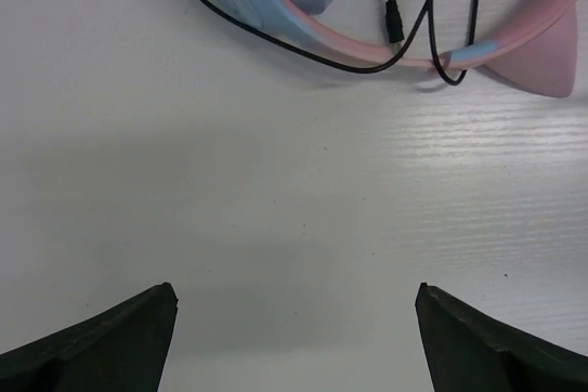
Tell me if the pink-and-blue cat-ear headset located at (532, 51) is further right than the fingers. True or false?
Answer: True.
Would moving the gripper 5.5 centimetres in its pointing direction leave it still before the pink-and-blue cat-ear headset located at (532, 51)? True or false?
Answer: True.
